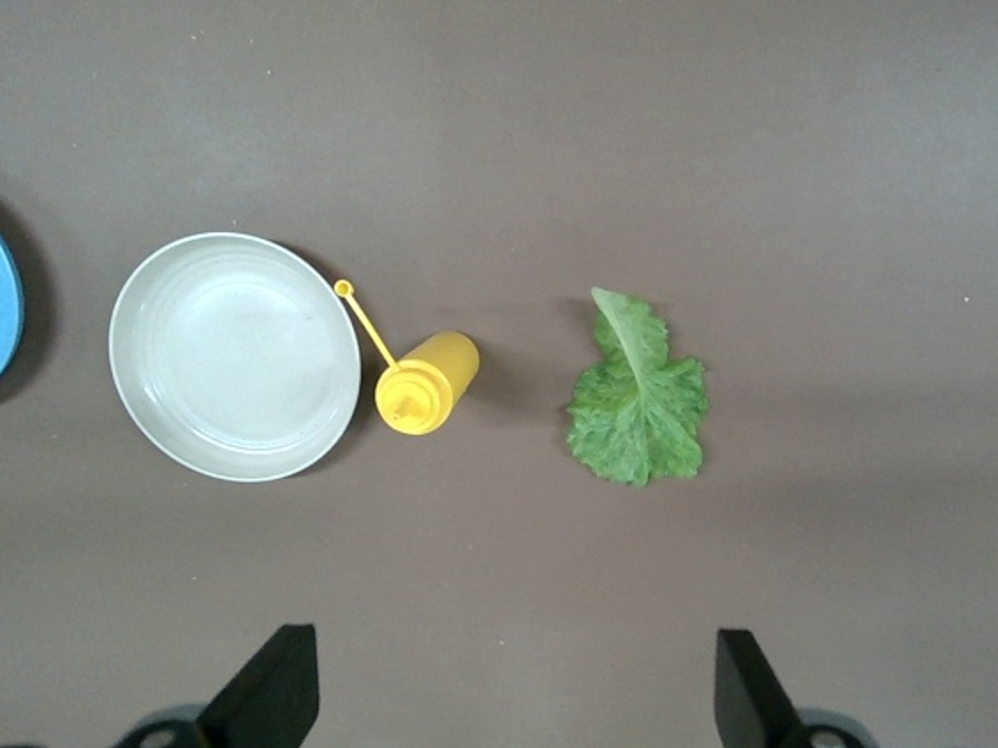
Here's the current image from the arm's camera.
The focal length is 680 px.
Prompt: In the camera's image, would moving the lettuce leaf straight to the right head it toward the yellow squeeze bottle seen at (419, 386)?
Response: no

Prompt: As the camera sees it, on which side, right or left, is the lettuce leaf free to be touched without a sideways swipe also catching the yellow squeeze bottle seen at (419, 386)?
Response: right

